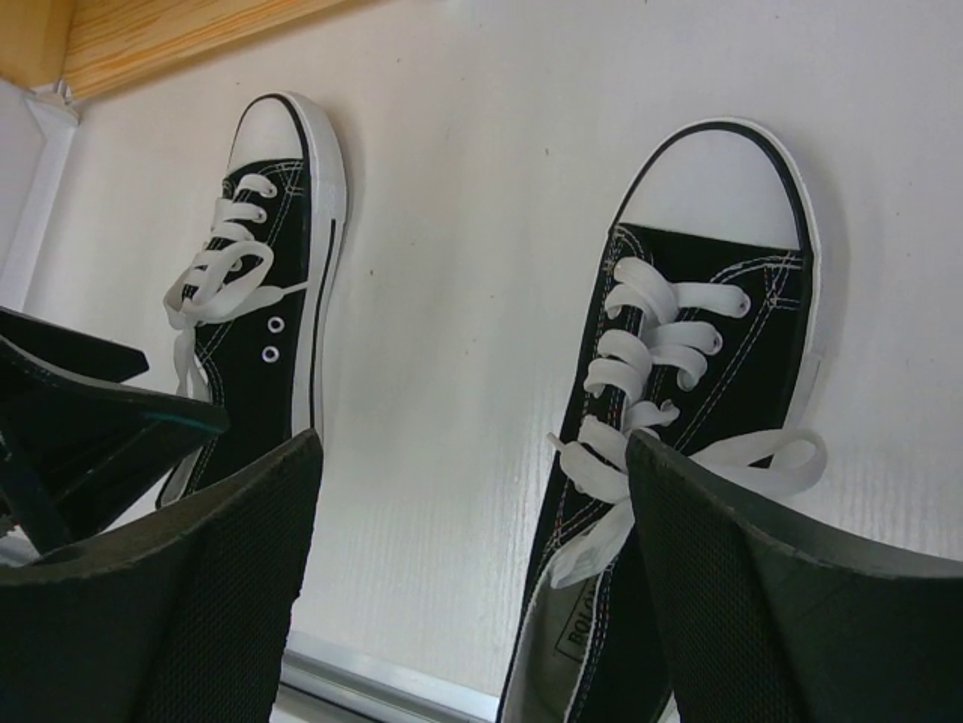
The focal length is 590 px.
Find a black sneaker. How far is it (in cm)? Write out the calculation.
Position in the image: (700, 354)
Endpoints: (568, 406), (821, 473)
Apparent span = sqrt((821 - 568)^2 + (473 - 406)^2) = 262 px
Actual span ≈ 8.6 cm
Depth = focal length * actual span / apparent span = 590 * 8.6 / 262 = 19.4 cm
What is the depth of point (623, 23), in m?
0.297
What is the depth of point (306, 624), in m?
0.324
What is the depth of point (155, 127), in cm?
47.8
